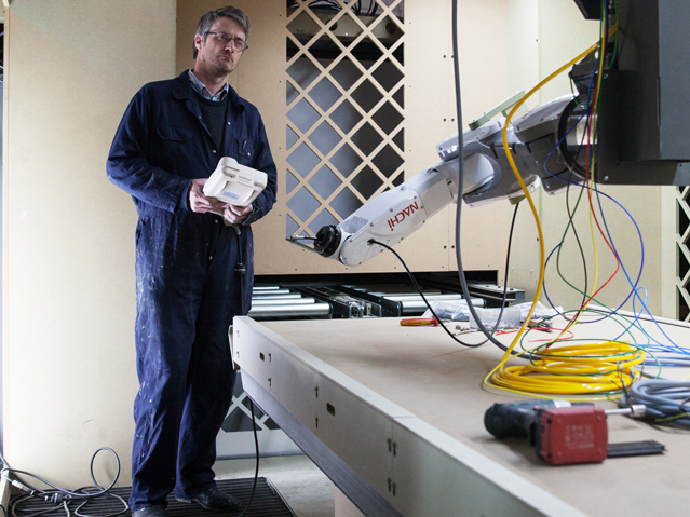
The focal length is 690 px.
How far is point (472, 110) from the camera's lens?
3.08 m

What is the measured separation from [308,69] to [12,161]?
48.7 inches

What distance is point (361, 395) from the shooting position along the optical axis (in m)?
0.80

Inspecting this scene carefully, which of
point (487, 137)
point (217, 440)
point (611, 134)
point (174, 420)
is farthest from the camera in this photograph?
point (217, 440)

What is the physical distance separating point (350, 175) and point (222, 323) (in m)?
1.11

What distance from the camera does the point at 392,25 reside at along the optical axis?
3023 mm

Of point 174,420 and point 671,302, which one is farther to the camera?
point 671,302

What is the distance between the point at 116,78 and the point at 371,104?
1125mm

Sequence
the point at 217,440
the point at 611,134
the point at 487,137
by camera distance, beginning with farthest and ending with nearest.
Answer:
1. the point at 217,440
2. the point at 487,137
3. the point at 611,134

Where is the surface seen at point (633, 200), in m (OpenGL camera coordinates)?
(1.27, 0.26, -2.97)

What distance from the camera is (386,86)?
3.04m

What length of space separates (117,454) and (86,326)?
1.47ft

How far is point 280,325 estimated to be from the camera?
1503mm

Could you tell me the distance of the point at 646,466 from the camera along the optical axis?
594 millimetres

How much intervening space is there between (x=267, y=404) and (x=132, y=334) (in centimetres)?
126

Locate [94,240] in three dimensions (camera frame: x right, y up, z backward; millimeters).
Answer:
(-837, 61, -2341)

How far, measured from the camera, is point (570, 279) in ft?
9.81

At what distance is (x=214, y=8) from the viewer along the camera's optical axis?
2.81 metres

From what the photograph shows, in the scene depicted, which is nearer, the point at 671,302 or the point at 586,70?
the point at 586,70

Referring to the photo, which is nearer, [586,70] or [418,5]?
[586,70]

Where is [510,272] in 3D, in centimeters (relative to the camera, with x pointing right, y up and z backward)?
(76, -6, -313)

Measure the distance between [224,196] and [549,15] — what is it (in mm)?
1910

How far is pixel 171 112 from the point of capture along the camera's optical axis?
6.80 feet
